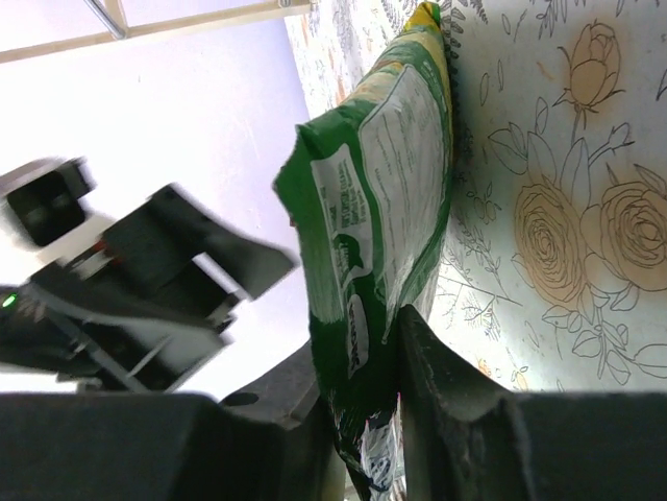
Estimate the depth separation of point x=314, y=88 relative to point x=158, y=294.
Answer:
34.4 cm
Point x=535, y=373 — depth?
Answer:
17.0 cm
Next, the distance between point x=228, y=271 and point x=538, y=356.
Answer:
20.8 cm
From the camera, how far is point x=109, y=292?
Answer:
27.0 cm
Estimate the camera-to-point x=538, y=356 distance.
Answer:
16.3 cm
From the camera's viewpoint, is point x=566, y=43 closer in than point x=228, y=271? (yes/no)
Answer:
yes
